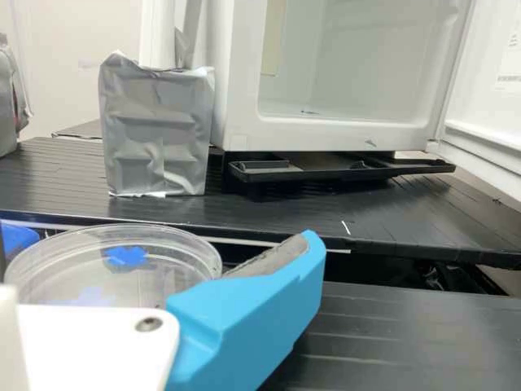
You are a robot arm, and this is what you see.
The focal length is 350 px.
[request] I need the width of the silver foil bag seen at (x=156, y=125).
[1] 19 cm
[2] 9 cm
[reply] [2]
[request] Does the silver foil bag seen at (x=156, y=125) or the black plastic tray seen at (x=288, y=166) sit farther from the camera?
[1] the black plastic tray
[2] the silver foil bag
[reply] [1]
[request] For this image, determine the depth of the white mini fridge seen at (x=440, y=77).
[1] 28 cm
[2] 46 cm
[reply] [2]
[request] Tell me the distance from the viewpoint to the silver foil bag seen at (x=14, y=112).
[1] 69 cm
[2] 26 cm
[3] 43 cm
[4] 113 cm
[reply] [3]
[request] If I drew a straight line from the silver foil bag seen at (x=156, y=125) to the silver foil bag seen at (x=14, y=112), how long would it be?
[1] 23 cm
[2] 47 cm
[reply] [1]
